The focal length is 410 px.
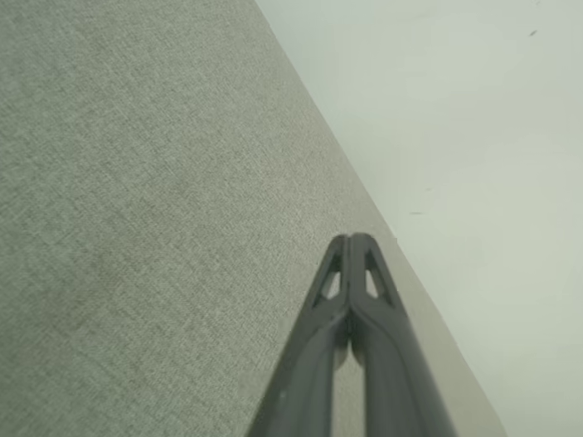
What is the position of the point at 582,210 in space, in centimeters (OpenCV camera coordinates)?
(45.7, -1.5, 57.2)

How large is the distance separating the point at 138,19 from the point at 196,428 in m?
0.248

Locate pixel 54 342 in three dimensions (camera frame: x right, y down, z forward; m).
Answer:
(-0.088, 0.047, 0.157)

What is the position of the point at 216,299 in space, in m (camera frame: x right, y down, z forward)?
(-0.041, 0.045, 0.225)

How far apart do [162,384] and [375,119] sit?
1.616 ft

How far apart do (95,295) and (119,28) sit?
6.59 inches

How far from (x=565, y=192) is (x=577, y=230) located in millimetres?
75

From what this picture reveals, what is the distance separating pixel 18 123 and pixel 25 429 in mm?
119

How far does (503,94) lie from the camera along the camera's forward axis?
1.732 feet

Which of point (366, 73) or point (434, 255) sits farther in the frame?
point (434, 255)

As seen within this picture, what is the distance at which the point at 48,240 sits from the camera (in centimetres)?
17.0

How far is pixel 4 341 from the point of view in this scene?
0.146m

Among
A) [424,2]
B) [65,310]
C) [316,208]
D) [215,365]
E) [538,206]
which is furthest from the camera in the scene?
[538,206]

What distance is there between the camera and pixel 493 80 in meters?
0.523

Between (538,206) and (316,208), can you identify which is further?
(538,206)

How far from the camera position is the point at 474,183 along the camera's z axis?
23.35 inches

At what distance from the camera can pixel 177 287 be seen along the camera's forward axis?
209 mm

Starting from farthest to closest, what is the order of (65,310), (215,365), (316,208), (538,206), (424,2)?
1. (538,206)
2. (424,2)
3. (316,208)
4. (215,365)
5. (65,310)

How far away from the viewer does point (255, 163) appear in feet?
1.046

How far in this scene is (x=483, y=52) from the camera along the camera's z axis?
1.679 feet

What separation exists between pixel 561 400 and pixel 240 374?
85.5 centimetres

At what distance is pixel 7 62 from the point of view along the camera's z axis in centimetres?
18.5

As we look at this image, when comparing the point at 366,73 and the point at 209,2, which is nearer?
the point at 209,2
